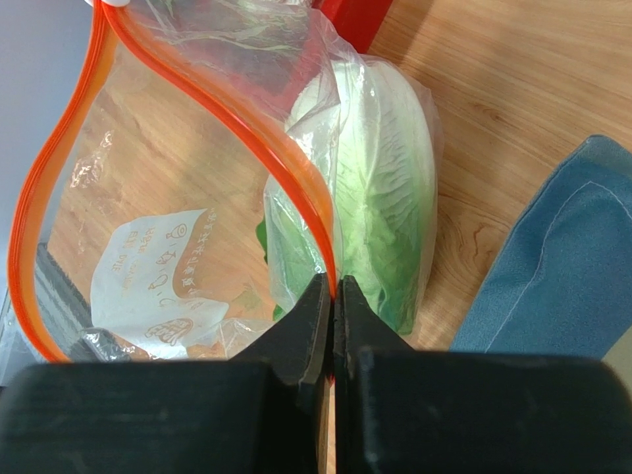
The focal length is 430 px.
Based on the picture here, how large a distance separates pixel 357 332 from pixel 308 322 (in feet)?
0.041

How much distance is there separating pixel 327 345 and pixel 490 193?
0.236 m

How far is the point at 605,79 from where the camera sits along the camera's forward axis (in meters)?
0.249

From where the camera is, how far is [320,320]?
10.0 cm

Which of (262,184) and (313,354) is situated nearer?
(313,354)

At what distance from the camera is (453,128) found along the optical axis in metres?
0.302

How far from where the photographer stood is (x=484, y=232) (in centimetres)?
29.4

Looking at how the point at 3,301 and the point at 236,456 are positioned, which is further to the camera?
the point at 3,301

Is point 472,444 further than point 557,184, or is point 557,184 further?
point 557,184

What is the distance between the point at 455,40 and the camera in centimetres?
29.8

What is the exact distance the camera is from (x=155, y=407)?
0.107 feet

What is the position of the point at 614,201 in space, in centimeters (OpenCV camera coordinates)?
(13.7, -1.6, 18.9)

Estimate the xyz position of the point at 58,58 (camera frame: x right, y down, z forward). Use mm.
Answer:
(-330, -230, 552)

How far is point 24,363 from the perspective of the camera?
70.1cm

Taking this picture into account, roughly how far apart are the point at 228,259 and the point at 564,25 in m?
0.338

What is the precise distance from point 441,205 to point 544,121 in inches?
3.42

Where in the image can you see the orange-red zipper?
(217, 93)

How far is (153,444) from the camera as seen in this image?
0.031m
